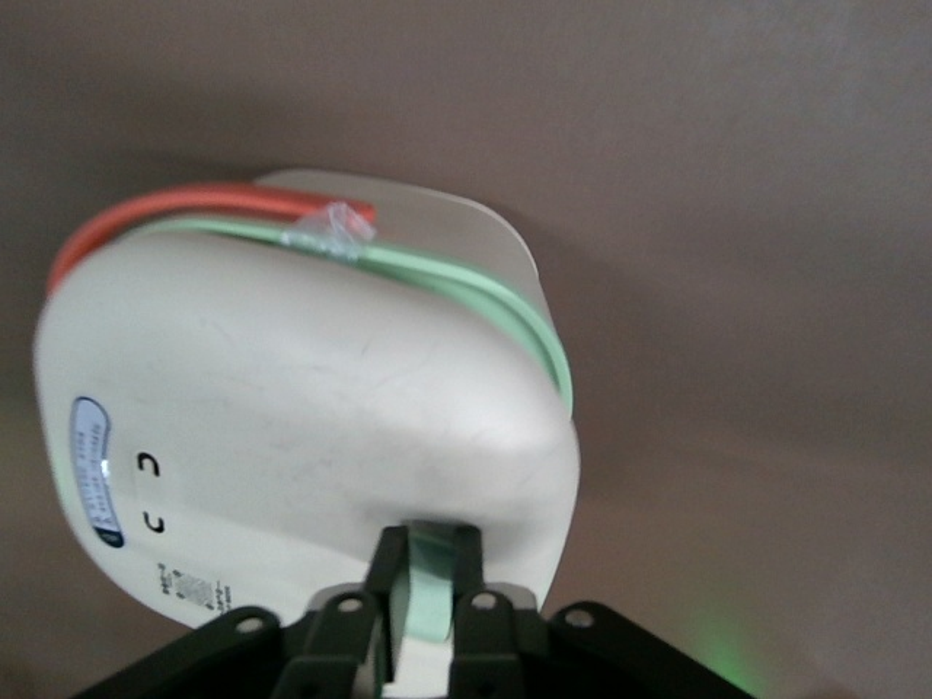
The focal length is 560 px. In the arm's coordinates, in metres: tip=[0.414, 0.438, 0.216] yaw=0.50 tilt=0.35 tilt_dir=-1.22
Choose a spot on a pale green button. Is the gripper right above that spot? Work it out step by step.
Pale green button: at (428, 591)
Spot straight below the gripper: (437, 543)
Error right in the picture ≈ -0.003 m
Error up in the picture ≈ -0.011 m
Picture right, in the arm's axes = (cos(yaw), sin(yaw)) = (cos(0.50), sin(0.50)) = (0.878, 0.479)
Picture up, in the arm's axes = (-sin(yaw), cos(yaw)) = (-0.479, 0.878)
Move = error right × picture right + error up × picture up = -0.003 × (0.878, 0.479) + (-0.011) × (-0.479, 0.878) = (0.003, -0.011) m
Target = tip + move = (0.414, 0.438) + (0.003, -0.011) = (0.417, 0.427) m
Length of the move = √(0.003² + (-0.011)²) = 0.011 m
Lined up (within 0.02 m)? 0.011 < 0.02, so yes
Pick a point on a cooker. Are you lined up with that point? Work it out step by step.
Cooker: at (291, 393)
Spot straight below the gripper: (437, 543)
Error right in the picture ≈ -0.039 m
Error up in the picture ≈ 0.039 m
Picture right, in the arm's axes = (cos(yaw), sin(yaw)) = (cos(0.50), sin(0.50)) = (0.878, 0.479)
Picture up, in the arm's axes = (-sin(yaw), cos(yaw)) = (-0.479, 0.878)
Move = error right × picture right + error up × picture up = -0.039 × (0.878, 0.479) + 0.039 × (-0.479, 0.878) = (-0.053, 0.016) m
Target = tip + move = (0.414, 0.438) + (-0.053, 0.016) = (0.361, 0.454) m
Length of the move = √((-0.053)² + 0.016²) = 0.055 m
Lined up (within 0.02 m)? 0.055 ≥ 0.02, so no
